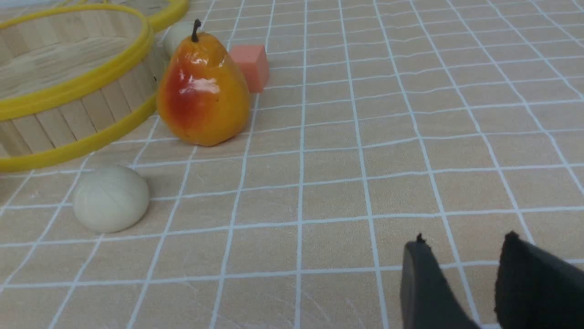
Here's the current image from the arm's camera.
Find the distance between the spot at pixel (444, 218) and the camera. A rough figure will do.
0.26 m

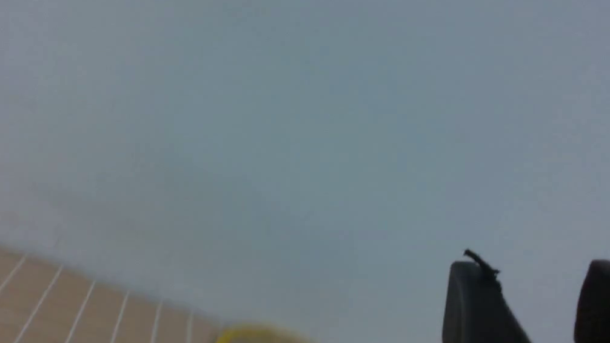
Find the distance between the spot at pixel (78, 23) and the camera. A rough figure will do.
0.52 m

